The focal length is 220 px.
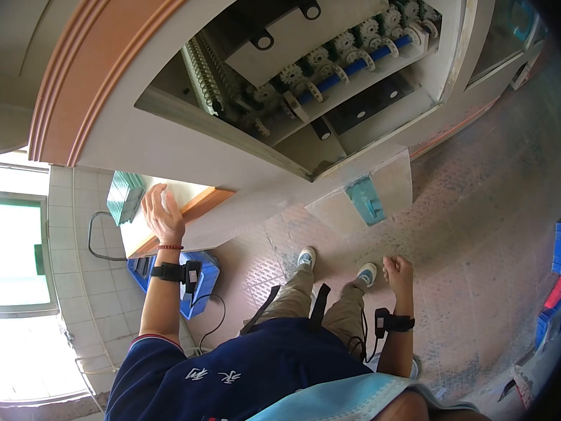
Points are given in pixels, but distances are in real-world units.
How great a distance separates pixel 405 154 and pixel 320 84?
1.590 feet

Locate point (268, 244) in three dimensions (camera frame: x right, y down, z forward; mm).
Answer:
(-80, 232, 1495)

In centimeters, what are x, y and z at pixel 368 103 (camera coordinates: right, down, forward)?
(27.1, -31.5, 57.0)

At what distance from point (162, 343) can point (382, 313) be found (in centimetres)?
45.2

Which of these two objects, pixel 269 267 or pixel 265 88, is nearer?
pixel 265 88

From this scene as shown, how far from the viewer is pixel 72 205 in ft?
4.26

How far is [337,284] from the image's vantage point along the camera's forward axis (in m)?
1.28

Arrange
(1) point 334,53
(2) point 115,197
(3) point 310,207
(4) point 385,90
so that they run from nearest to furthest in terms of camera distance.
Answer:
(1) point 334,53
(2) point 115,197
(4) point 385,90
(3) point 310,207

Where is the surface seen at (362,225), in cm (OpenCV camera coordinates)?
(47.2, 8.9, 120.7)

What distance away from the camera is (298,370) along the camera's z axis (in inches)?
8.30

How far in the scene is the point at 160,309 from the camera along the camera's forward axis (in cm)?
34.1

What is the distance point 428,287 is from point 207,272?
4.649ft

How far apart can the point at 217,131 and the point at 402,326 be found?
0.51 m

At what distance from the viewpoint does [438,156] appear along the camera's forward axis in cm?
103.6

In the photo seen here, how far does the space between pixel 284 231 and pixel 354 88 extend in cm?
109.9

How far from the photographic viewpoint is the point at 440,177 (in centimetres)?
102.6

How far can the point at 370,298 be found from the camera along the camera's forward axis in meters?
1.21

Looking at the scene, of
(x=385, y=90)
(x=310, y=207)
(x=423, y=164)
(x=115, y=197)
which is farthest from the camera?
(x=423, y=164)

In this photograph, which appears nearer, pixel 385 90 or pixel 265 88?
pixel 265 88

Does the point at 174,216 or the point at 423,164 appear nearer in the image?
the point at 174,216

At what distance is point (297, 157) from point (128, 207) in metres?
0.49

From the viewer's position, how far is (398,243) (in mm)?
1129

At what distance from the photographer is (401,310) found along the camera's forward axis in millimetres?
400
